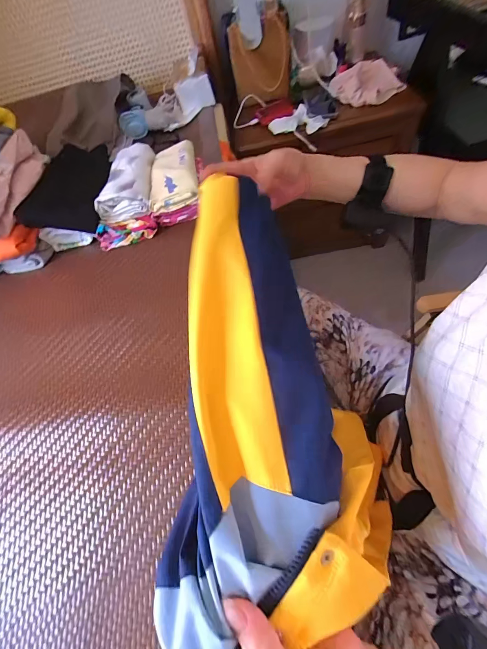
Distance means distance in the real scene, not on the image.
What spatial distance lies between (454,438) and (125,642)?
1.176ft

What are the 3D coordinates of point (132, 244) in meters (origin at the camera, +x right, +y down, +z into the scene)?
(-0.221, -0.159, 0.585)

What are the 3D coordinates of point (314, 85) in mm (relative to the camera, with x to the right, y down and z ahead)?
(202, -677, 829)

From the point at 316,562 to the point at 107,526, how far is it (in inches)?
10.06

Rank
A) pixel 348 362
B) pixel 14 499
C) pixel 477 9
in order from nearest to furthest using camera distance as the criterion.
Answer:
1. pixel 14 499
2. pixel 348 362
3. pixel 477 9

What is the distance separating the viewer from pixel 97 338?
47.4 cm

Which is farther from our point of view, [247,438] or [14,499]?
[14,499]

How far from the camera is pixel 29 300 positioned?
0.645 m

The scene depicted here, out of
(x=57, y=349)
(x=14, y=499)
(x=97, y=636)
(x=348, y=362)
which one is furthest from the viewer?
(x=348, y=362)

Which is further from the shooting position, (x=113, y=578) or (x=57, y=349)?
(x=57, y=349)

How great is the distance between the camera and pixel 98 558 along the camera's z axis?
319 millimetres

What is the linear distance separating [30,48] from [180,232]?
2.665 ft

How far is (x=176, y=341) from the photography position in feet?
1.458

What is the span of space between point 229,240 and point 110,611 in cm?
38.8

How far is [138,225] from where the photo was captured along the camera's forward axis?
0.575m

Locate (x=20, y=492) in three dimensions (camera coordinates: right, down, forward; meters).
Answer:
(-0.285, 0.215, 0.375)

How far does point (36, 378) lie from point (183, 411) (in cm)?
26.1

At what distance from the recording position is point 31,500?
0.366 meters

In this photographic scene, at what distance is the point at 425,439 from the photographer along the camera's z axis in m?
0.323

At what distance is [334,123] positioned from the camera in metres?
0.749

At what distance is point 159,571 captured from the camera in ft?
0.705

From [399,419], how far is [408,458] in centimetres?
5.0
